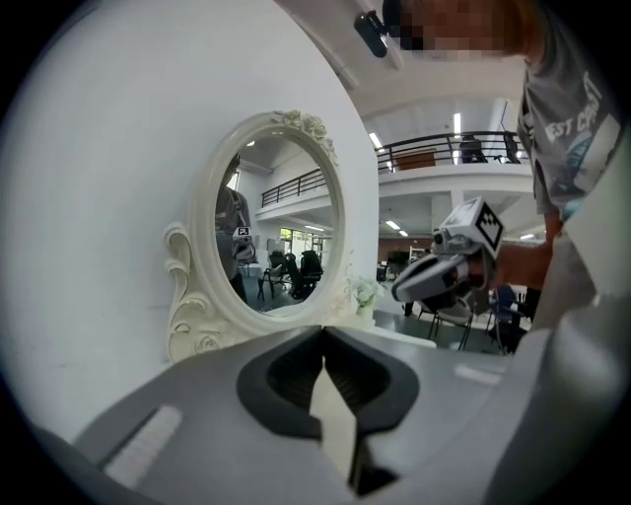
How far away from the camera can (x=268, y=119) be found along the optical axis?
30.6cm

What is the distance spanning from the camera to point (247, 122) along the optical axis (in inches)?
10.70

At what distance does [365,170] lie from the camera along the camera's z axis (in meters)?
0.899

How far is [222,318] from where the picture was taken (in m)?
0.277

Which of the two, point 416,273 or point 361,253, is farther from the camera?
point 361,253

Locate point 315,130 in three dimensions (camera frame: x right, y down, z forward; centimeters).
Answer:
(-0.9, -41.7, 42.6)

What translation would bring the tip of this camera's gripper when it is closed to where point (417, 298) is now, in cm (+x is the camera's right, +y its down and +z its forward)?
(12.1, 0.6, 5.6)

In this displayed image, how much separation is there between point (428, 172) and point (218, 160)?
3.570 m

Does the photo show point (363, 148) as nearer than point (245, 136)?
No

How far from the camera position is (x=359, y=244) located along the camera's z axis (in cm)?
77.6

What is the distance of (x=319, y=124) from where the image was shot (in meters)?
0.426

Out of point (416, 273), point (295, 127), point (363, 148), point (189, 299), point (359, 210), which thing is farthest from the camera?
point (363, 148)

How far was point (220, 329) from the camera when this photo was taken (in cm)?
27.4

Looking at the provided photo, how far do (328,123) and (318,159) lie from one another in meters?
0.221

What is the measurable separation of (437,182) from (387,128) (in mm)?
3236

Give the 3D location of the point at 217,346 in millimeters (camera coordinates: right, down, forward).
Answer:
(-223, 211, 260)

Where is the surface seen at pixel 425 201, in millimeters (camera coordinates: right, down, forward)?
(2659, -1247, 3093)

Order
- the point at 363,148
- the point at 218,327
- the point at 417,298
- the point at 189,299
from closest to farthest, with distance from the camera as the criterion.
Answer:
the point at 417,298 → the point at 189,299 → the point at 218,327 → the point at 363,148

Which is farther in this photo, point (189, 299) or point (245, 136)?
point (245, 136)

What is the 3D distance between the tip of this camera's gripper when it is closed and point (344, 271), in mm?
541

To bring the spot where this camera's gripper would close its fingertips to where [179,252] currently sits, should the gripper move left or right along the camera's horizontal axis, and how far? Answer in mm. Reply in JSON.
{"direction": "left", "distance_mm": 258}

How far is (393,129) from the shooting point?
386.5cm

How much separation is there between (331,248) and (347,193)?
0.848 ft

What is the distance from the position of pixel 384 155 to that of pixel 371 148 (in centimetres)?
289.0

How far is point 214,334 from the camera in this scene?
0.847 ft

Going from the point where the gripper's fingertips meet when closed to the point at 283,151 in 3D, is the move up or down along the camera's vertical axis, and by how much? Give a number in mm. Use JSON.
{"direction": "up", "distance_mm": 357}

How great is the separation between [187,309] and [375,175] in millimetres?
1409
